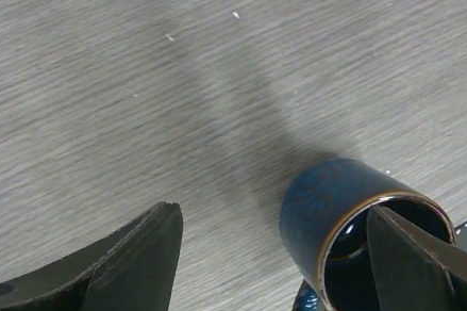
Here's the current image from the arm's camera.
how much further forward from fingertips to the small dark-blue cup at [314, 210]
21 mm
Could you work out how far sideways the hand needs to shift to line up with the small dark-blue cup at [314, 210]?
17 mm right
